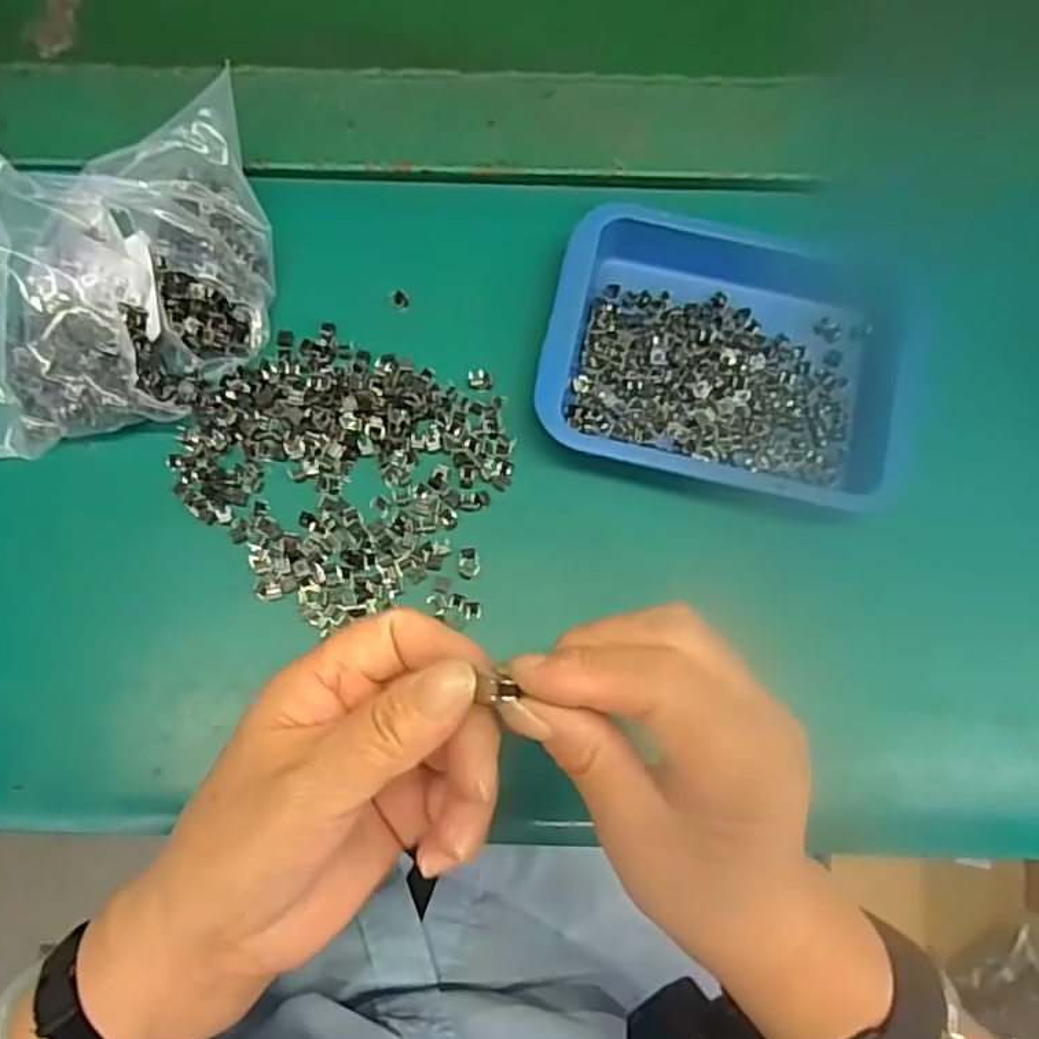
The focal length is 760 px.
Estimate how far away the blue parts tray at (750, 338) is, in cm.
33.7
